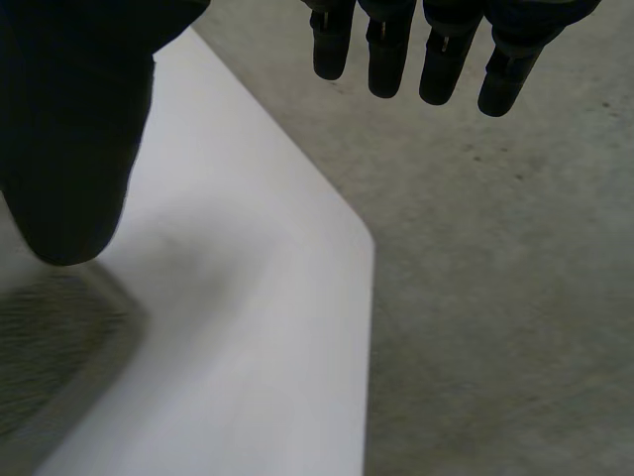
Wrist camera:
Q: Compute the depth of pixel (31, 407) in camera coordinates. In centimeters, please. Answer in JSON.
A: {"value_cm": 17.3}
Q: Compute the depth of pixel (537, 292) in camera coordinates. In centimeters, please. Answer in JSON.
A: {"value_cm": 69.5}
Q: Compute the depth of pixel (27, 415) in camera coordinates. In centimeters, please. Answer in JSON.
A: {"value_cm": 17.1}
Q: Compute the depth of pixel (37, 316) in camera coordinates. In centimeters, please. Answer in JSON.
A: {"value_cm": 19.6}
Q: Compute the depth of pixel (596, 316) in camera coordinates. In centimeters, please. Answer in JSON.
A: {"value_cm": 69.7}
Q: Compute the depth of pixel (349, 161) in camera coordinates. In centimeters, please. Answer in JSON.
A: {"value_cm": 64.4}
